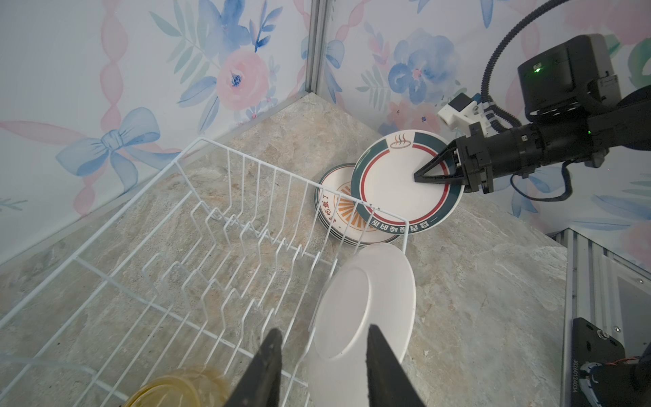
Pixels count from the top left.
[request] How far must you still advance to be level with the green-rimmed plate at pixel (397,190)?
[reply] 305 millimeters.
[request] Which way must you shift to be aligned with the green-rimmed plate at pixel (397,190): left or right?
[reply] Right.
